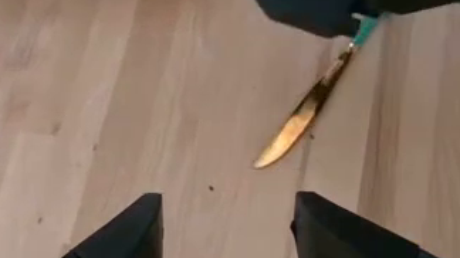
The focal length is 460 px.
Query: What's the distance from my viewpoint to the knife at <307, 118>? A rough figure will do.
Result: ~389 millimeters.
Query: If you measured straight from the knife at <307, 118> to the point at <310, 47> with a ruler, what would you get? A rough figure will do.
Result: ~66 millimeters.
Query: If you measured from the camera, would the point at <180, 71> or the point at <374, 217> be closer?
Result: The point at <374, 217>.
Query: If I'm looking through this camera, how far away is the point at <386, 163>? A rough figure will do.
Result: ~365 millimeters.
Query: Tell me the distance between the camera and the point at <259, 12>. A rough figure will do.
Result: ~433 millimeters.
Query: In this picture, how far from the camera is the point at <188, 210>? A rough figure will do.
Result: ~385 millimeters.
